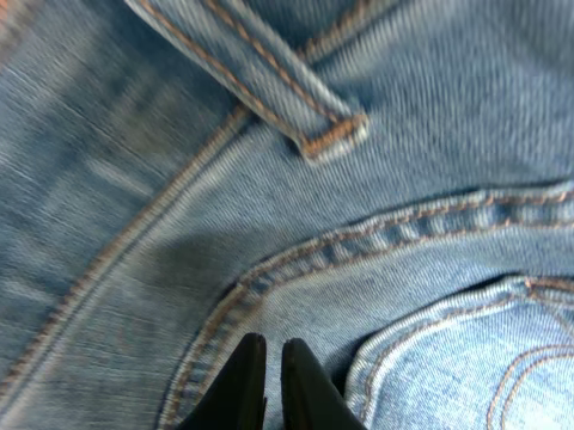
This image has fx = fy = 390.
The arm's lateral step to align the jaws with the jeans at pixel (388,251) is 1.5 in right.
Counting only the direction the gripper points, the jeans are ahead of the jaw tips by 1.7 in.
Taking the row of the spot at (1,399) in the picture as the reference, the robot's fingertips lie above it.
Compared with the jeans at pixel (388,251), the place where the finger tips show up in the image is lower.
